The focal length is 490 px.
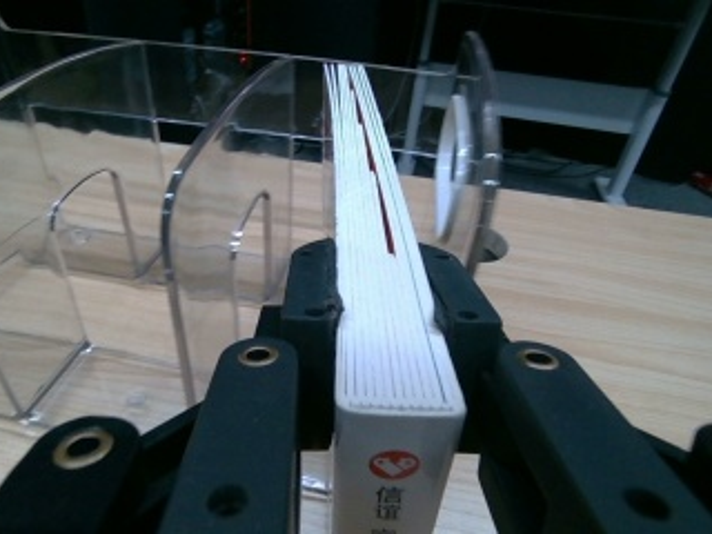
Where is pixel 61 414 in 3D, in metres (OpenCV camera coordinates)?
(-0.129, 0.065, 0.204)

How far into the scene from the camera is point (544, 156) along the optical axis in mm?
1888

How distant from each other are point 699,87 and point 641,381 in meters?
1.897

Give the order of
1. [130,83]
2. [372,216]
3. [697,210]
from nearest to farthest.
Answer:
[372,216]
[130,83]
[697,210]

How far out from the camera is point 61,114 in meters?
0.188

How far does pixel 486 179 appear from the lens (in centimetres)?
11.0

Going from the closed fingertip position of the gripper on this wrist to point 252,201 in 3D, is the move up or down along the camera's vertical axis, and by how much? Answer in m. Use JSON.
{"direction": "up", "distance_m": 0.034}

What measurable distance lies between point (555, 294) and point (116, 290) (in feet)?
0.854

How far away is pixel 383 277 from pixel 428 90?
0.161 m

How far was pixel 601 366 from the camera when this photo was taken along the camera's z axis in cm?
25.7

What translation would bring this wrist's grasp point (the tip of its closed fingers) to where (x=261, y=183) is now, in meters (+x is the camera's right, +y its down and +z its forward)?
(-0.045, -0.043, 0.100)

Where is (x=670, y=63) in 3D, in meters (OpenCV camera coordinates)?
(0.918, -0.596, 1.453)

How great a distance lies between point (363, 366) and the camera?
72 millimetres

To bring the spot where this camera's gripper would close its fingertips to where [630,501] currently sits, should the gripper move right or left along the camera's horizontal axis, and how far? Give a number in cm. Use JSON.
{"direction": "right", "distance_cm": 2.6}

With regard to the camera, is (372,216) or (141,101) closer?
(372,216)

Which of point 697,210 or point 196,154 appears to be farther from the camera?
point 697,210

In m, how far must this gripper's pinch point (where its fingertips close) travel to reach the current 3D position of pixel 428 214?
0.255

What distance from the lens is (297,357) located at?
2.79 inches

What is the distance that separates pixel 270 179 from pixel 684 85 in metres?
1.956

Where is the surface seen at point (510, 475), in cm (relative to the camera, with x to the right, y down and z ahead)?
(2.2, 3.0, 7.1)

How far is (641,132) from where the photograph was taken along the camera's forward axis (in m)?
1.579

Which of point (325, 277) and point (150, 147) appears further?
point (150, 147)

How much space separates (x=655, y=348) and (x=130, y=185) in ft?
0.969

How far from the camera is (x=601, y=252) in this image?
0.341 metres

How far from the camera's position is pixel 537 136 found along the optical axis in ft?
6.054

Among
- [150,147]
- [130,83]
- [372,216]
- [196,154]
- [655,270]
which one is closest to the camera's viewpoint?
[372,216]

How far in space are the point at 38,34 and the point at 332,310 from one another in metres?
0.256
